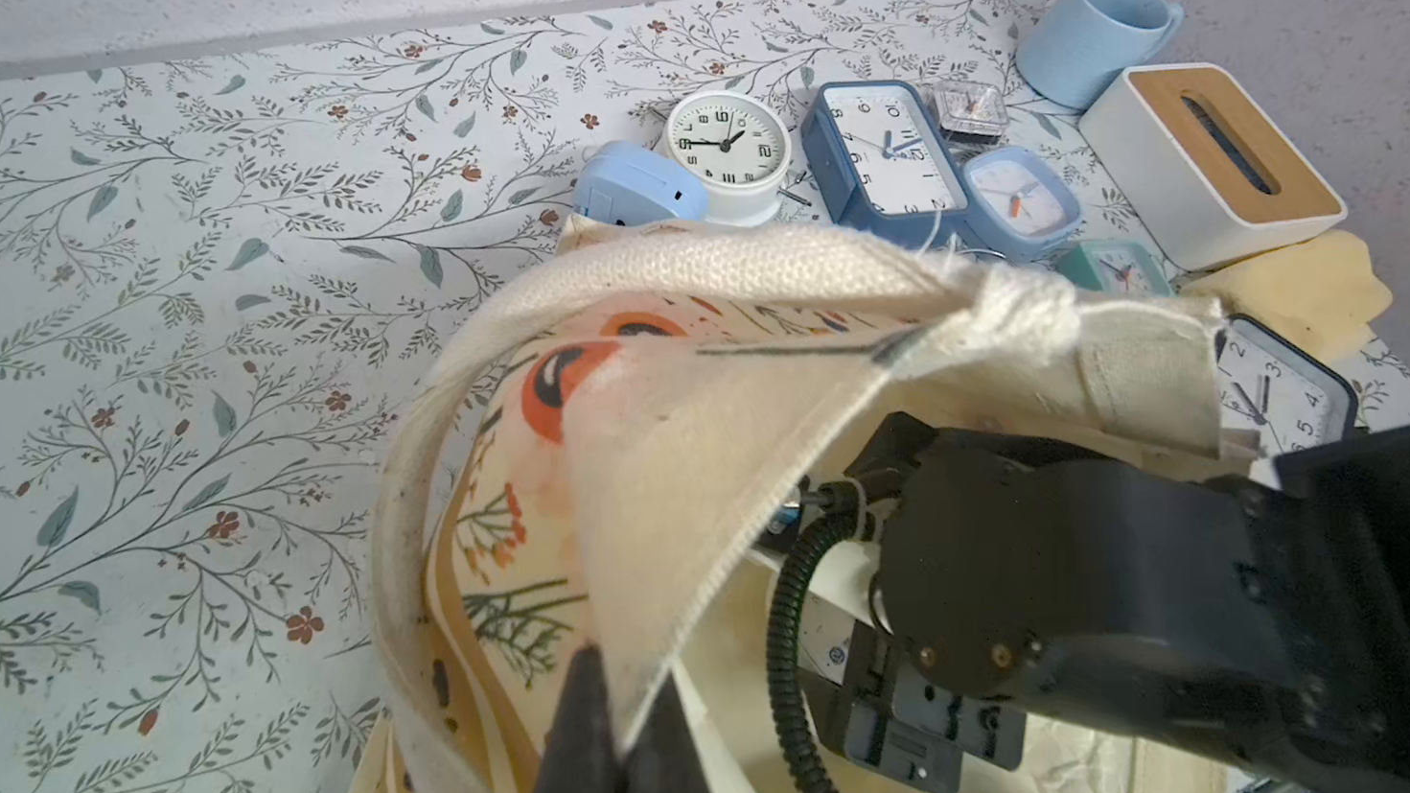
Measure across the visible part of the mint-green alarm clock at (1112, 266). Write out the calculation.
Physical size: about 8.5 cm
Endpoints: (1055, 264), (1160, 269)
Size in the image = sqrt((1160 - 1055)^2 + (269 - 264)^2) = 105 px
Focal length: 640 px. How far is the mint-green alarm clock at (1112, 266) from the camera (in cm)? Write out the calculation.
Distance = focal length * physical size / size in the image = 640 * 8.5 / 105 = 51.8 cm
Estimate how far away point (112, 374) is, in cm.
40.6
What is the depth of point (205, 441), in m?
0.393
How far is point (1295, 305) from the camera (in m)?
0.511
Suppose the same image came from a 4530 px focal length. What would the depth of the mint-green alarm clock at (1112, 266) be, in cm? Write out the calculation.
Distance = focal length * physical size / size in the image = 4530 * 8.5 / 105 = 366.7 cm
